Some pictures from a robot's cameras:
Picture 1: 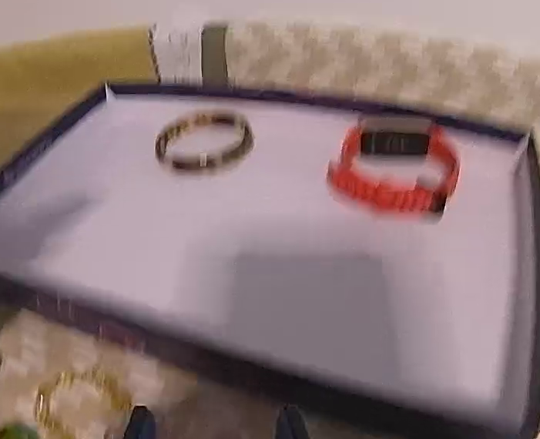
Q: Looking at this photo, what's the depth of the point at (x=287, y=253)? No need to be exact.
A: Approximately 223 mm
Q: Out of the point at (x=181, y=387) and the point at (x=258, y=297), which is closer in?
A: The point at (x=181, y=387)
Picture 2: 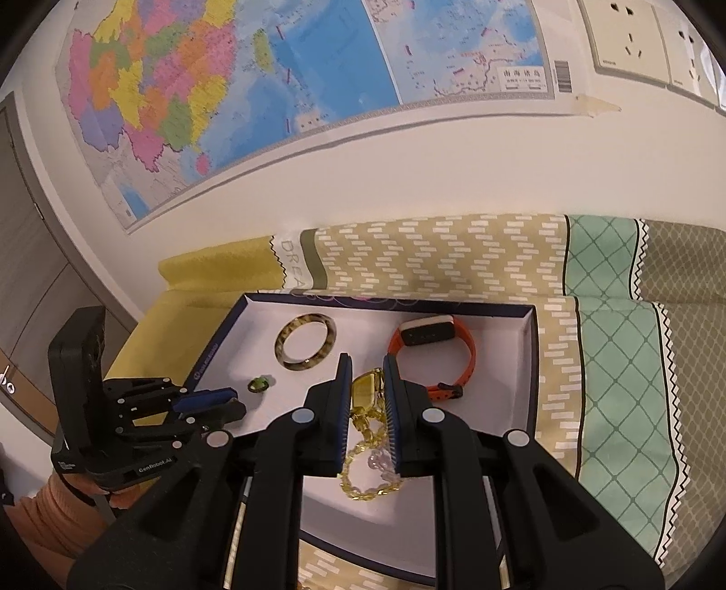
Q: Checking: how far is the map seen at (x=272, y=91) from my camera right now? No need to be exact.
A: Approximately 214 mm
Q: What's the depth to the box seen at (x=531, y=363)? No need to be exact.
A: Approximately 157 mm
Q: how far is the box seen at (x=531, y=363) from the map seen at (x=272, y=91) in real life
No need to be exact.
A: Approximately 325 mm
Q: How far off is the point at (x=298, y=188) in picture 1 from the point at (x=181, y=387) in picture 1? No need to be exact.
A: Approximately 127 mm
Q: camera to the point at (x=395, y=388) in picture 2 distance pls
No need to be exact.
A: Approximately 94 mm
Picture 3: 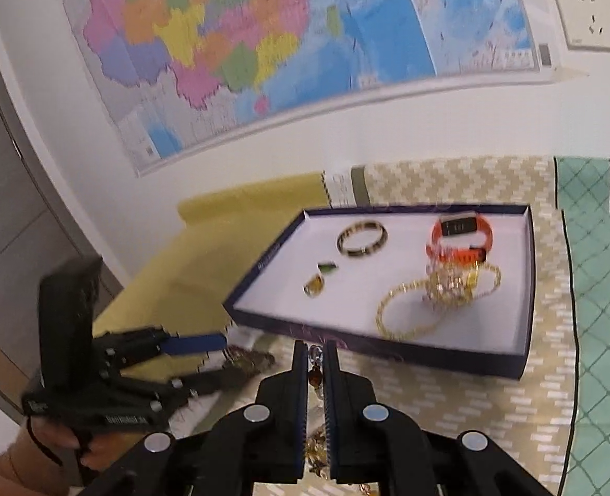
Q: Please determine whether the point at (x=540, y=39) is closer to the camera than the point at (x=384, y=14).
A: Yep
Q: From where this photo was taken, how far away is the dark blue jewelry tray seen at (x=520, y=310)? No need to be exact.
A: Approximately 218 mm
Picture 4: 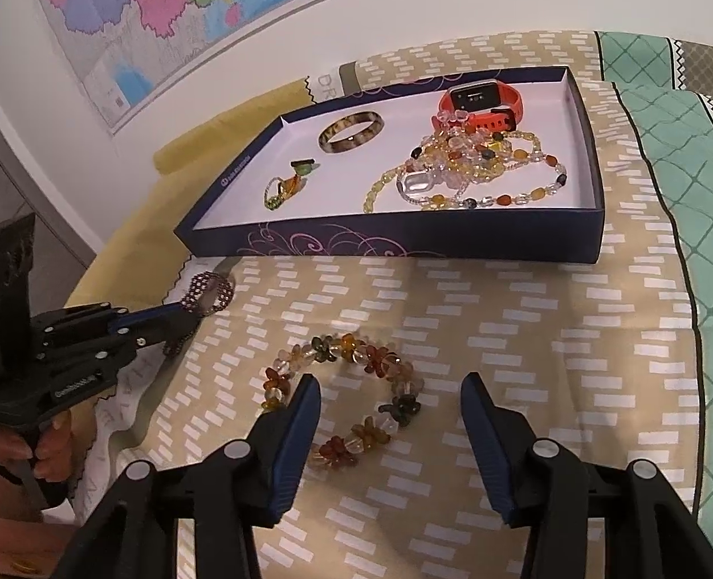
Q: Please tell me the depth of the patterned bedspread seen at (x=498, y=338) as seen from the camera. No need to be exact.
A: Approximately 131 mm
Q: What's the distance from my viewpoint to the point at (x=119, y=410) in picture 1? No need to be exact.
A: Approximately 167 mm
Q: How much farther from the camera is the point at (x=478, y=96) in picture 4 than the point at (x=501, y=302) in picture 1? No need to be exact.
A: 48 mm
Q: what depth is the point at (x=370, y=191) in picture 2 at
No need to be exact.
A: Approximately 274 mm
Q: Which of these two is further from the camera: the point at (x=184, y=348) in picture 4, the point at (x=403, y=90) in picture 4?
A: The point at (x=403, y=90) in picture 4
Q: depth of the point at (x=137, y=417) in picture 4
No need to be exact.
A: Approximately 192 mm
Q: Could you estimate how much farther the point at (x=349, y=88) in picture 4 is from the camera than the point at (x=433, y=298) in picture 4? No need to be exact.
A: Approximately 215 mm
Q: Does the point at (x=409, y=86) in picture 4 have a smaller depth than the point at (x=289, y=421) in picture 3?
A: Nope
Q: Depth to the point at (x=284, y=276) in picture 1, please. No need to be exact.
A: Approximately 211 mm
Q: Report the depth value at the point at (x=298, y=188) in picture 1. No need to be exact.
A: Approximately 258 mm
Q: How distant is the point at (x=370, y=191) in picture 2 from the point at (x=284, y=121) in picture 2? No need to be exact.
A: Approximately 119 mm
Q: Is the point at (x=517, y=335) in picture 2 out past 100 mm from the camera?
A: Yep
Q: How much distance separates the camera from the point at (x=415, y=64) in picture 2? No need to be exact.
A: Approximately 167 mm
